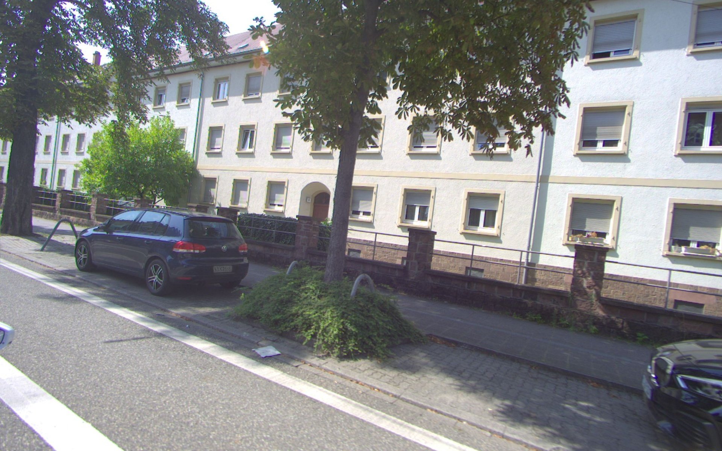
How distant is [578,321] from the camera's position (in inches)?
286

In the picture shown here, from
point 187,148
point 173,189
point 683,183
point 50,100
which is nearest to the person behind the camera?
point 50,100

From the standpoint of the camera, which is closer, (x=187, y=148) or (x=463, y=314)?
(x=463, y=314)

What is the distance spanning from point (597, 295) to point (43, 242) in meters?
14.2

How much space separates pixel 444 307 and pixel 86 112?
14.3 m

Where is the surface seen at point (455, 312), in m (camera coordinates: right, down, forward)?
(1.90, 1.52, 7.57)

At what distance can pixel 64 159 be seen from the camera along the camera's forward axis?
32306 mm

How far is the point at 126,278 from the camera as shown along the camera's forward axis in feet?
24.6

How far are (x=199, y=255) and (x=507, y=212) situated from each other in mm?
11073

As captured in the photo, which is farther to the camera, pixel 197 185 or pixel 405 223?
pixel 197 185

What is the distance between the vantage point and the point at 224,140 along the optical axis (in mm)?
21972

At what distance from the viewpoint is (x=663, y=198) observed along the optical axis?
37.8 ft

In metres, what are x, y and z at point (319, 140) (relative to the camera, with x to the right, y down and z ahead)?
(-0.71, -1.49, 6.04)

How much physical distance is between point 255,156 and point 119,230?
556 inches

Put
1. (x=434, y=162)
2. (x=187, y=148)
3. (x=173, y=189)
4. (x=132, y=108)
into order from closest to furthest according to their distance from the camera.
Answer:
(x=132, y=108), (x=434, y=162), (x=173, y=189), (x=187, y=148)

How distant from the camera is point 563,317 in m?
7.40

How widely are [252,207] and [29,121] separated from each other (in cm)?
1064

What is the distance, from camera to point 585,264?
733cm

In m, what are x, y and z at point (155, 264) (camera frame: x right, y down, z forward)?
(-3.63, 0.48, 6.50)

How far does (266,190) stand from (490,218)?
11668 mm

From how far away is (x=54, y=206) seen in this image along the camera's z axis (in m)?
22.7

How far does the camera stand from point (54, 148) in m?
33.5

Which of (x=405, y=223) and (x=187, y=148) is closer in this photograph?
(x=405, y=223)
